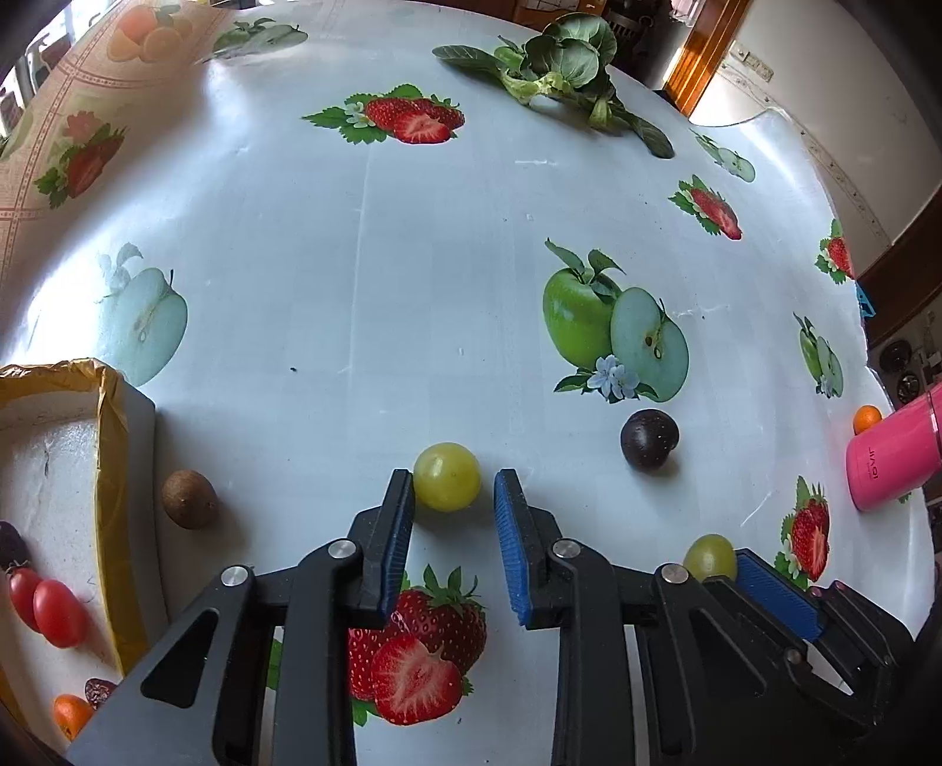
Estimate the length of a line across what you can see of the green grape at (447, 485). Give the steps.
Real size: about 2.3 cm
Edge pixels: (443, 442), (450, 512)
Apparent size = sqrt((450 - 443)^2 + (512 - 442)^2) = 70 px
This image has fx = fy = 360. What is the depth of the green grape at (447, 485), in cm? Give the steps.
Depth = focal length * real size / apparent size = 360 * 2.3 / 70 = 11.8 cm
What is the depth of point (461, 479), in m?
0.11
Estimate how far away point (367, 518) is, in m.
0.10
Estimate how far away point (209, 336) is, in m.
0.13
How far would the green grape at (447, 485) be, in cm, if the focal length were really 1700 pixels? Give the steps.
Depth = focal length * real size / apparent size = 1700 * 2.3 / 70 = 55.9 cm
